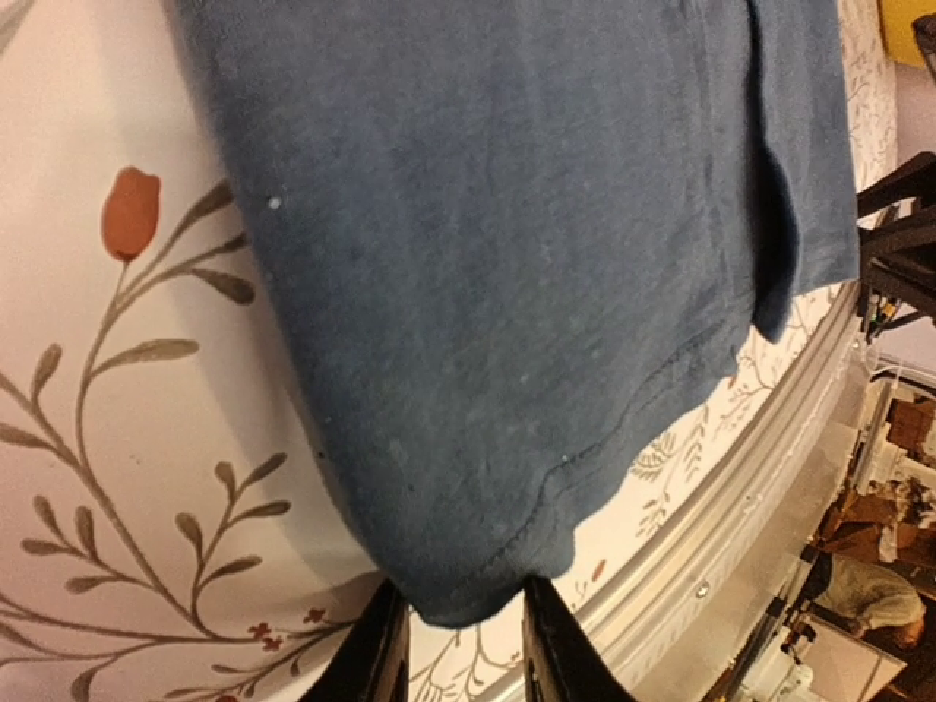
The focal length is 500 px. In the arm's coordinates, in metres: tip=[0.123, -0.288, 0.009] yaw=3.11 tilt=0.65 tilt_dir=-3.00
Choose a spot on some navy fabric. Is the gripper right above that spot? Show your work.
Navy fabric: at (528, 215)
Where the gripper would land: (465, 596)
Error right in the picture ≈ 0.017 m
Error up in the picture ≈ 0.074 m
Picture right, in the arm's axes = (cos(yaw), sin(yaw)) = (cos(3.11), sin(3.11)) = (-1.000, 0.032)
Picture up, in the arm's axes = (-sin(yaw), cos(yaw)) = (-0.032, -1.000)
Move = error right × picture right + error up × picture up = 0.017 × (-1.000, 0.032) + 0.074 × (-0.032, -1.000) = (-0.019, -0.073) m
New position = tip + move = (0.123, -0.288) + (-0.019, -0.073) = (0.104, -0.361) m
Distance to move = √((-0.019)² + (-0.073)²) = 0.075 m
Lined up (within 0.02 m)? 0.075 ≥ 0.02, so no
